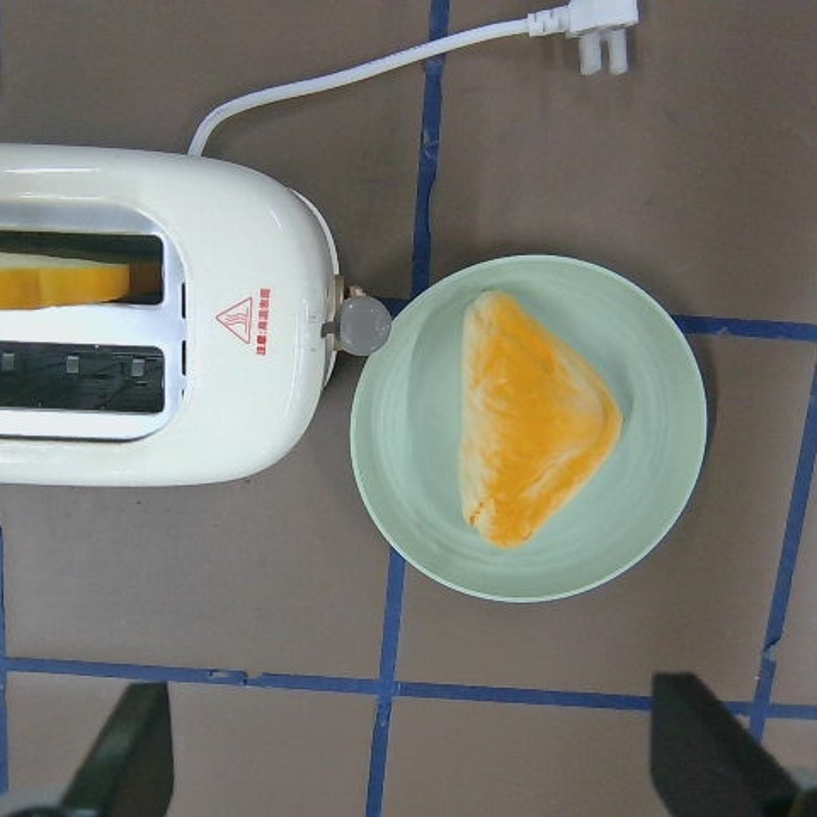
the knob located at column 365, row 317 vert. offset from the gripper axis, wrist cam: Up 7.6 centimeters
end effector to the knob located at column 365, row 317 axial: 17.0 centimeters
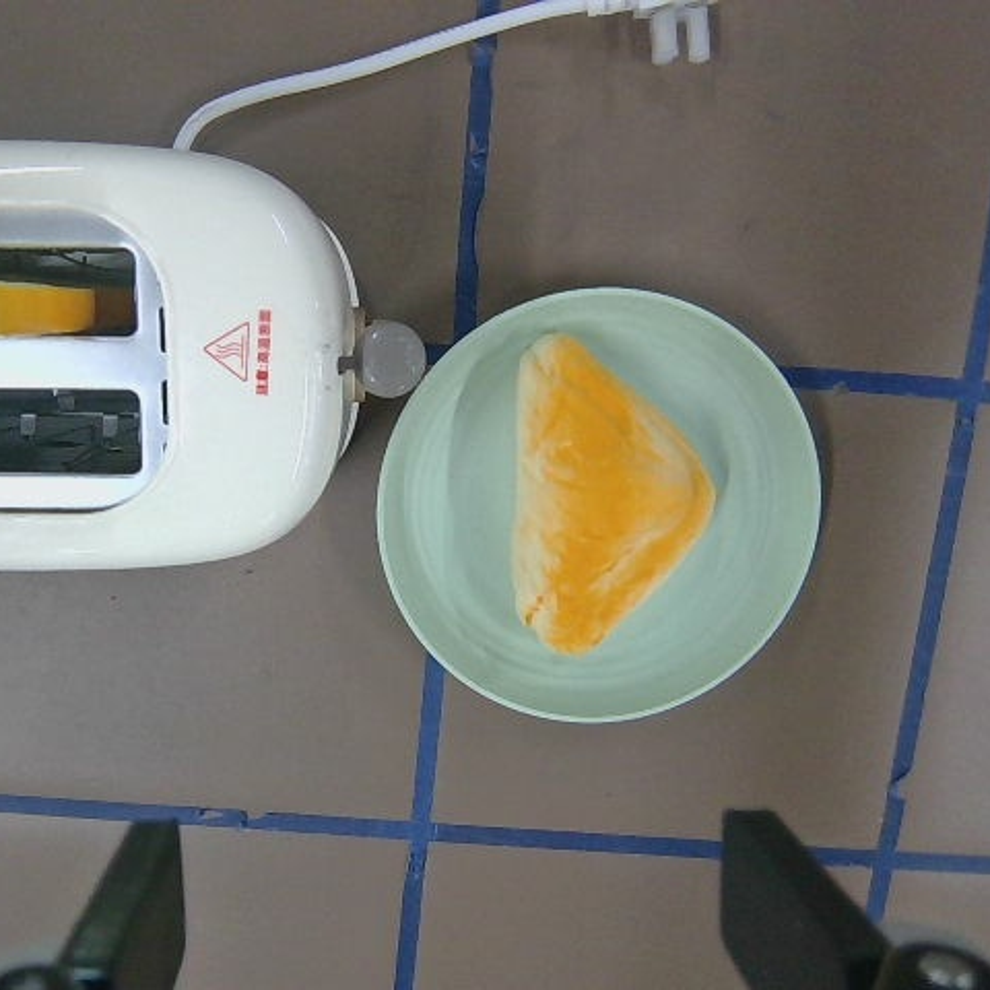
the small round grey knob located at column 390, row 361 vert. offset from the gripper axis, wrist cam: Up 8.4 centimeters
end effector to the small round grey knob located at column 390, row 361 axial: 15.8 centimeters
